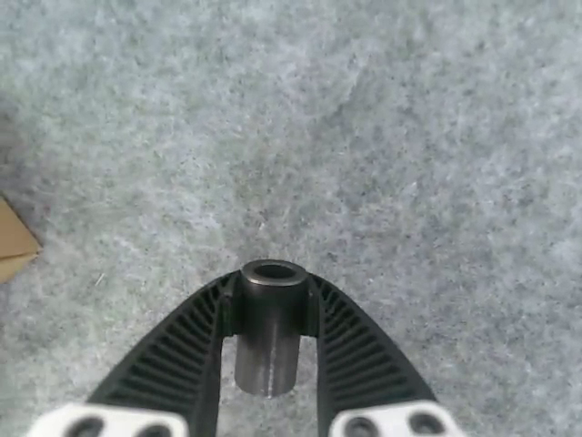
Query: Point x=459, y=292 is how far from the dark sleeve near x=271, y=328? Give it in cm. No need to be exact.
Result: Around 7 centimetres.
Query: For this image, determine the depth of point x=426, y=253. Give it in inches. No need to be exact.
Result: Around 5 inches.
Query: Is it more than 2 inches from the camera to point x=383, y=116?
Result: Yep.
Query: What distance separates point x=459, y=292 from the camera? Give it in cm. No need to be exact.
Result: Around 14 centimetres.
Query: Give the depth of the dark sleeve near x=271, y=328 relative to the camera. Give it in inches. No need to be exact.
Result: Around 5 inches.
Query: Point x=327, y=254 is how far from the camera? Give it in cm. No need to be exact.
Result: Around 14 centimetres.
